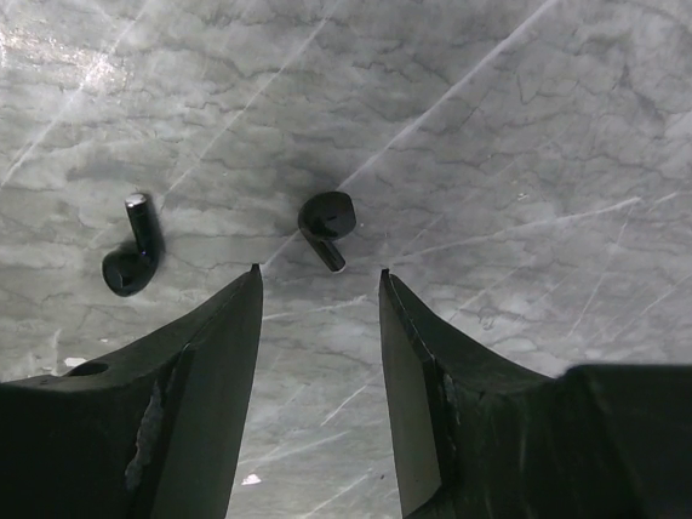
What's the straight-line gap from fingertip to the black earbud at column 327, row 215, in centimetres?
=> Distance is 2.2 centimetres.
